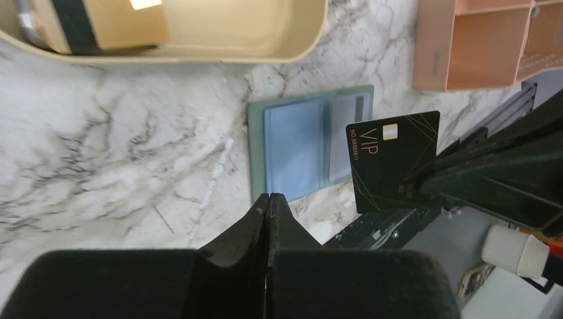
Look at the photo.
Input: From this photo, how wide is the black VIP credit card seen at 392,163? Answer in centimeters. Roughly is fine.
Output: 5 centimeters or so.
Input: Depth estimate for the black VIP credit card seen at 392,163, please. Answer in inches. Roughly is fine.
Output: The depth is 8 inches.
